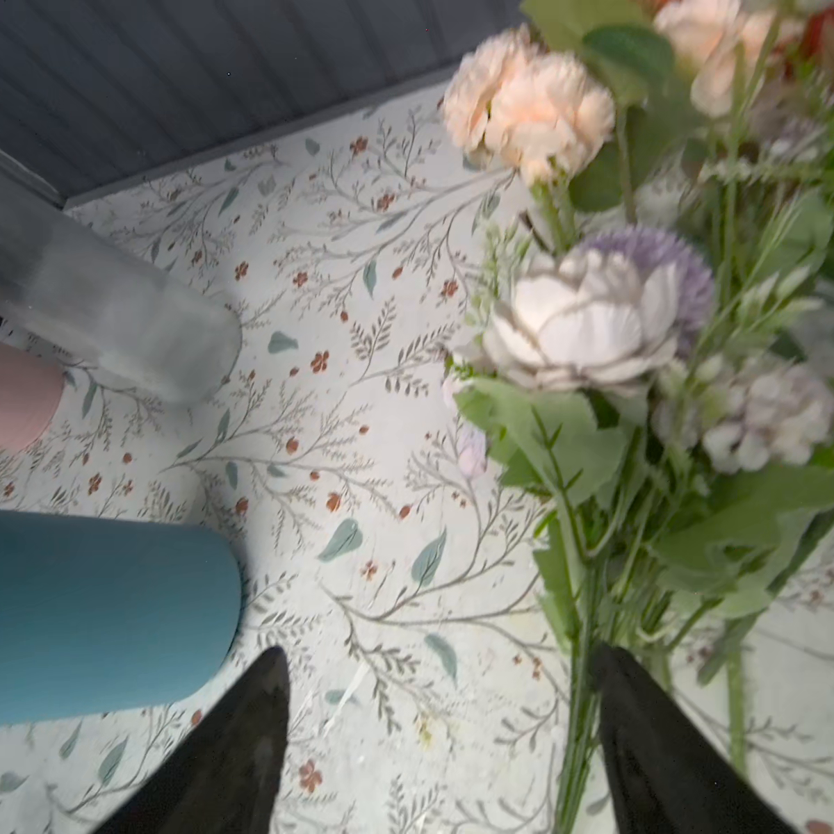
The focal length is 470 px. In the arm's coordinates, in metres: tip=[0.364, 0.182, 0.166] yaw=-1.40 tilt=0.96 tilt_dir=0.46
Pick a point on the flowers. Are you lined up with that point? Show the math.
Flowers: at (587, 325)
Where the gripper would land, going straight down: (562, 652)
Error right in the image: about 0.038 m
Error up in the image: about 0.078 m
Image right, in the arm's axes = (cos(yaw), sin(yaw)) = (cos(-1.40), sin(-1.40)) = (0.170, -0.985)
Image up, in the arm's axes = (-sin(yaw), cos(yaw)) = (0.985, 0.170)
Move = error right * image right + error up * image up = 0.038 * (0.170, -0.985) + 0.078 * (0.985, 0.170) = (0.083, -0.024) m
Target = tip + move = (0.364, 0.182) + (0.083, -0.024) = (0.447, 0.158) m
Length of the move = sqrt(0.083^2 + (-0.024)^2) = 0.086 m
Lined up (within 0.02 m)? 0.086 >= 0.02, so no
